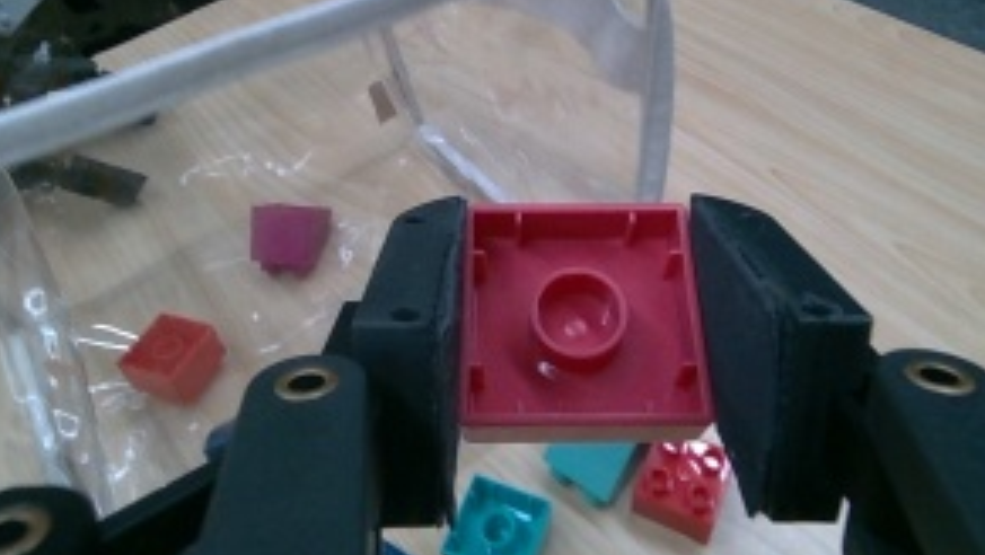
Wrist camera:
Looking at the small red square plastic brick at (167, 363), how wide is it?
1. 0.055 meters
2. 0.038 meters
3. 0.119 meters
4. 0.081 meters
2
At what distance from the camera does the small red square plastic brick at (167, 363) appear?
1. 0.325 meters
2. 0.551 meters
1
